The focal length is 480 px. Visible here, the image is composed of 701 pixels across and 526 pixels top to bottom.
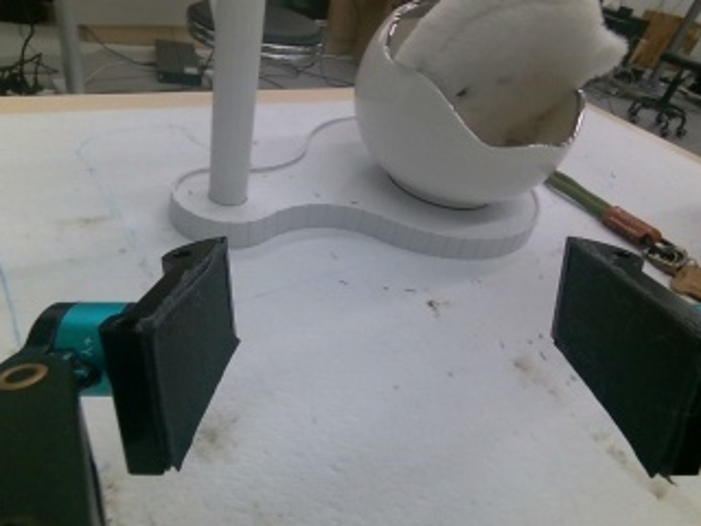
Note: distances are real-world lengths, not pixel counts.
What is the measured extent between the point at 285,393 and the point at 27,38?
247.4cm

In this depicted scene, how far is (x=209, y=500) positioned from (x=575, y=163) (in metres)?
0.45

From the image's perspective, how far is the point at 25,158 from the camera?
271 mm

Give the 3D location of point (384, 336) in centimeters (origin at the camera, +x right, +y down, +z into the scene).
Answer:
(1.6, 3.4, 22.1)

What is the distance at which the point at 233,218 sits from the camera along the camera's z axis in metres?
0.25

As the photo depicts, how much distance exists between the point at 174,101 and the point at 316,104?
12.4cm

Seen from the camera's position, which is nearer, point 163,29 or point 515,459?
point 515,459

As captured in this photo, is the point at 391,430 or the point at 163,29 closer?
the point at 391,430

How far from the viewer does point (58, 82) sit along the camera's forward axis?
1.64m

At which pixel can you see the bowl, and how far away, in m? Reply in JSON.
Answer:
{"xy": [469, 141], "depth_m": 0.244}

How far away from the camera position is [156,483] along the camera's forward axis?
14.9 centimetres

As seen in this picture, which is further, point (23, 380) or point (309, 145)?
point (309, 145)

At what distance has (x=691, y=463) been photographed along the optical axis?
72mm

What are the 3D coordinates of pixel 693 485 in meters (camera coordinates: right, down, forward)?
(0.140, 0.091, 0.192)

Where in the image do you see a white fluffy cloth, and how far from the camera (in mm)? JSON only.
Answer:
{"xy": [502, 55], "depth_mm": 253}

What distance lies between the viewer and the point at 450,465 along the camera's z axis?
0.578 feet

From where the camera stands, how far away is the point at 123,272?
217 mm

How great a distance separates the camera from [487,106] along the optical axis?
0.962ft

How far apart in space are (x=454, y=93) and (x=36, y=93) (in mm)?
1842
